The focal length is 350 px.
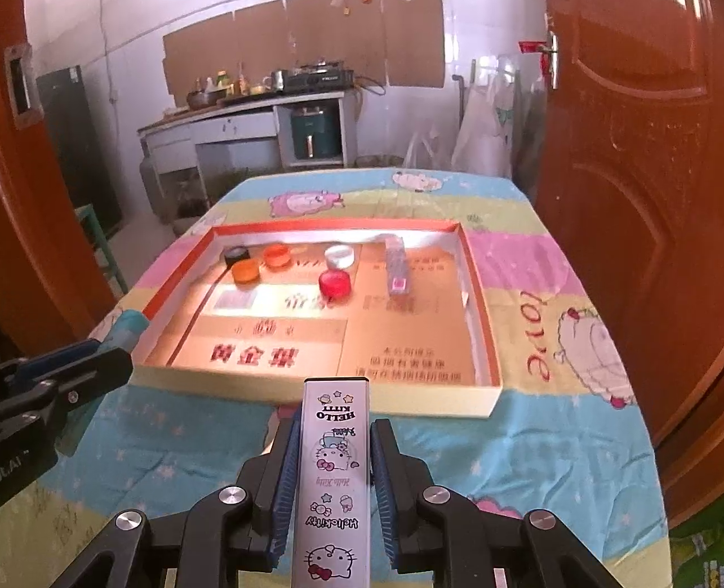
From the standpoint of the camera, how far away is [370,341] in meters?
0.275

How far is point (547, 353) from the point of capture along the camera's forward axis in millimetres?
260

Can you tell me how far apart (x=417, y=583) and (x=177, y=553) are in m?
0.140

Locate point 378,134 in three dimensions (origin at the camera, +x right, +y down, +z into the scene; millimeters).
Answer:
(112, -960, 1930)

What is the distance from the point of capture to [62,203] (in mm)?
258

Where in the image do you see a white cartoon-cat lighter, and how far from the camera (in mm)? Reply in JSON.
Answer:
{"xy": [334, 482], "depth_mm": 100}

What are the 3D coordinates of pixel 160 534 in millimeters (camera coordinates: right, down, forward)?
(-46, 55, 56)

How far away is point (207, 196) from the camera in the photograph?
1827 millimetres

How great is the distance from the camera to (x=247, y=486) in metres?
0.077

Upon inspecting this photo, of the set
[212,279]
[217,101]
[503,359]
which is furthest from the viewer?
[217,101]

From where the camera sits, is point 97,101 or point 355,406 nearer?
point 355,406

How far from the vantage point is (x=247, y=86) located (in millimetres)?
1838

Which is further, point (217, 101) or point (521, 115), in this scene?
point (217, 101)

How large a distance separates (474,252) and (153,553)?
0.394 meters

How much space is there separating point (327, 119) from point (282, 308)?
1.596 meters

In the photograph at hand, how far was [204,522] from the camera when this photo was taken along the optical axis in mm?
59

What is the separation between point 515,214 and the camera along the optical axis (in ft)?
1.572

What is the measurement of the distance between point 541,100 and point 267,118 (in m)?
1.295
